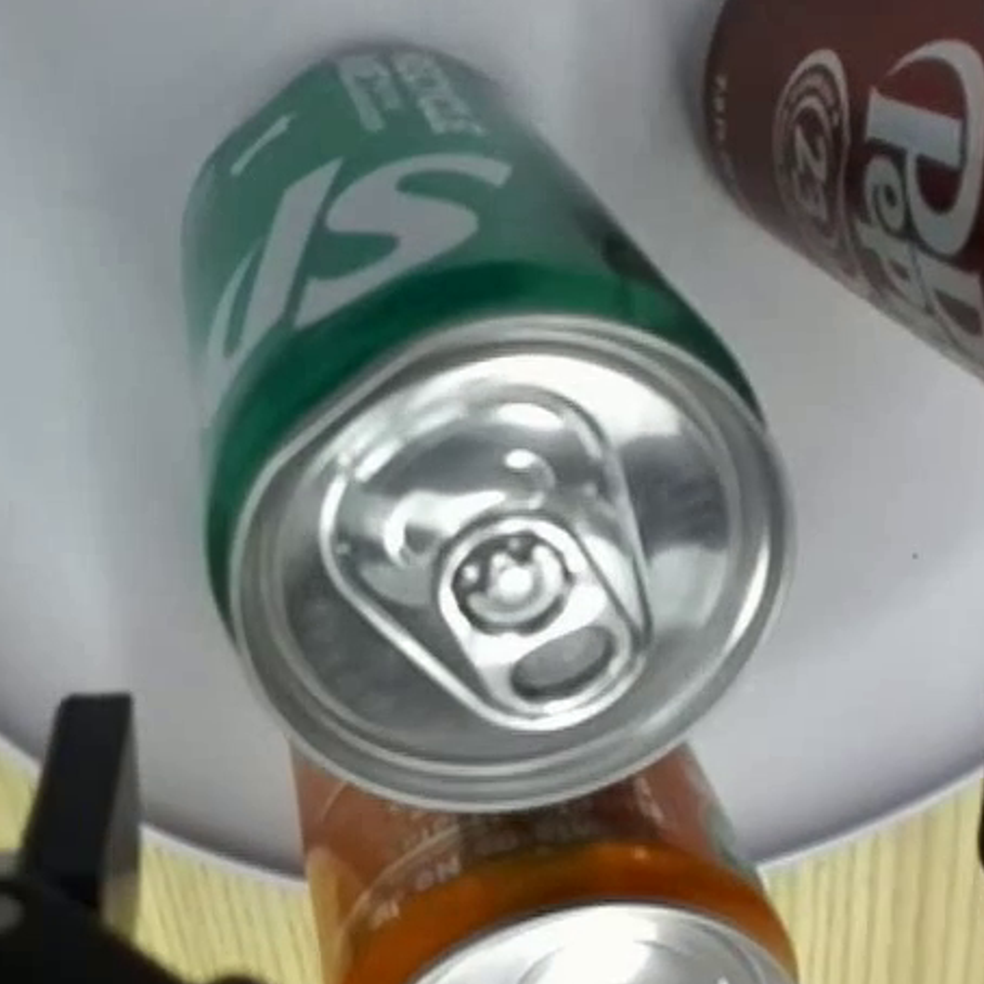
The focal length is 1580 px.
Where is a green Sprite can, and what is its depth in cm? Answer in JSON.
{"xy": [497, 503], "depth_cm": 14.6}
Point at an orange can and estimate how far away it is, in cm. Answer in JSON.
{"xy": [555, 941], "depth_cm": 17.6}
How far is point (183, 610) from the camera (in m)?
0.27
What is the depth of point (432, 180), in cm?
16.5
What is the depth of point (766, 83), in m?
0.21
